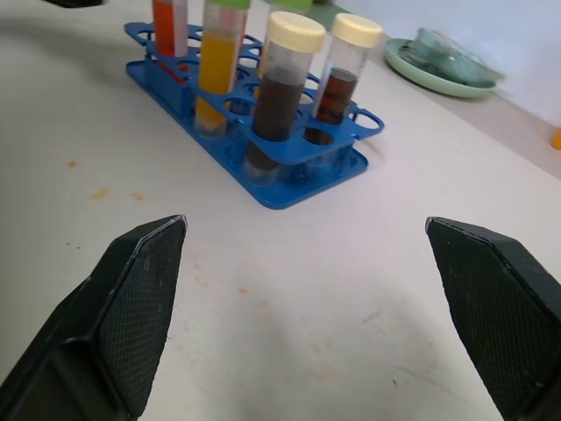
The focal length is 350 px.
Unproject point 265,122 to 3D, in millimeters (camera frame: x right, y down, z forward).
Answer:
(-7, -60, 240)

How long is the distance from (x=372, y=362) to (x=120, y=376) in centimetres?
15.3

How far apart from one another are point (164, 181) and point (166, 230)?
176 mm

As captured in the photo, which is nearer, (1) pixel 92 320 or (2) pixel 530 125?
(1) pixel 92 320

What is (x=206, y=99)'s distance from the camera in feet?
0.89

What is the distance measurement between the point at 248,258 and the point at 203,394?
8.3cm

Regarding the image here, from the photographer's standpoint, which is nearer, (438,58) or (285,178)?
(285,178)

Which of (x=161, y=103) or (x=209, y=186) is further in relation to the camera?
(x=161, y=103)

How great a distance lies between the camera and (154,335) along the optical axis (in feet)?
0.25

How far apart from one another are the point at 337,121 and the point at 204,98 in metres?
0.11

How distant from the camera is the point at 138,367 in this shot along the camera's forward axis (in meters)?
0.07

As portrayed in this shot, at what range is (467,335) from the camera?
8.1 cm

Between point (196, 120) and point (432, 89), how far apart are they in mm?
413

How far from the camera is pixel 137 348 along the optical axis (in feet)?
0.22

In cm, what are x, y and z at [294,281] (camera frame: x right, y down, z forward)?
(1.1, 4.4, 21.2)

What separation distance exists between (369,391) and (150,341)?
13.7cm

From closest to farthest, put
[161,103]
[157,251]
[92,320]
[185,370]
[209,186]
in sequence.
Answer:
[92,320], [157,251], [185,370], [209,186], [161,103]

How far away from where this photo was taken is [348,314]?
0.663 feet

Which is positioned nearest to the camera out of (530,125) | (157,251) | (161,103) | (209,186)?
(157,251)

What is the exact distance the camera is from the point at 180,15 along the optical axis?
294 mm

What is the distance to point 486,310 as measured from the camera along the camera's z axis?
2.93 inches

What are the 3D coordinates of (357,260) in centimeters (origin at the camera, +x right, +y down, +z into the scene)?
(5.5, 3.5, 23.6)

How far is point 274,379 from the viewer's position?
0.17 meters
